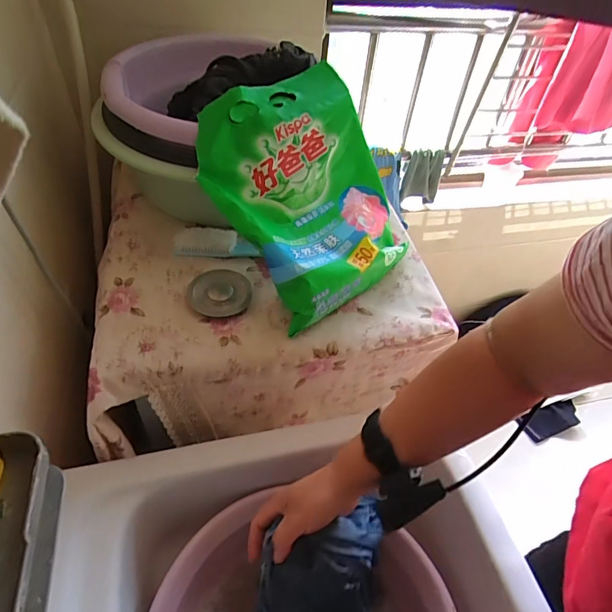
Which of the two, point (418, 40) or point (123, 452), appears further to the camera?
point (418, 40)

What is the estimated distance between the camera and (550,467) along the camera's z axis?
72.0 cm

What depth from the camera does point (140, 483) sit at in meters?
0.497

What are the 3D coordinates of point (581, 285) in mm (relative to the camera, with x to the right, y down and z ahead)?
(185, -13, 291)

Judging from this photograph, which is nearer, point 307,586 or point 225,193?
point 307,586

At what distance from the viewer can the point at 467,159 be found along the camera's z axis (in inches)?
46.12

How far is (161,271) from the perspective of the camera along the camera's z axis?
588 millimetres

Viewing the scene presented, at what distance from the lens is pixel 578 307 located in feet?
0.954

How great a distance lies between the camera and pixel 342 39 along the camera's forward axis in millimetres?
893

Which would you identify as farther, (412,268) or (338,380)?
(412,268)

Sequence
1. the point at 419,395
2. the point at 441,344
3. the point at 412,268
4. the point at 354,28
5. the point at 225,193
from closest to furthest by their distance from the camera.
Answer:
the point at 419,395
the point at 225,193
the point at 441,344
the point at 412,268
the point at 354,28

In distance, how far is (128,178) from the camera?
0.715m

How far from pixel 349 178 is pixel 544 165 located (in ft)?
3.112

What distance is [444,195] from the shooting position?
4.078ft

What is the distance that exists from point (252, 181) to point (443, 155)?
740 millimetres

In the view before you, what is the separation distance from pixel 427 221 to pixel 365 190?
4.922ft

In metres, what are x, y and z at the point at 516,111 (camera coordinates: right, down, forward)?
(0.528, -0.487, 1.088)

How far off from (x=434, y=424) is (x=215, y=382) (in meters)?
0.250

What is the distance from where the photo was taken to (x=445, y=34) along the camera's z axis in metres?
0.947

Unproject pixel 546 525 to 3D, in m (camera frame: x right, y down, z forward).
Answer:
(0.390, 0.357, 0.706)

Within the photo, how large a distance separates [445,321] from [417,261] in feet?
0.400

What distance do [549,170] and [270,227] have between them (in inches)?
43.81

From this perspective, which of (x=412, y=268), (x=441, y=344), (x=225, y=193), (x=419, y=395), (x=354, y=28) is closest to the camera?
(x=419, y=395)
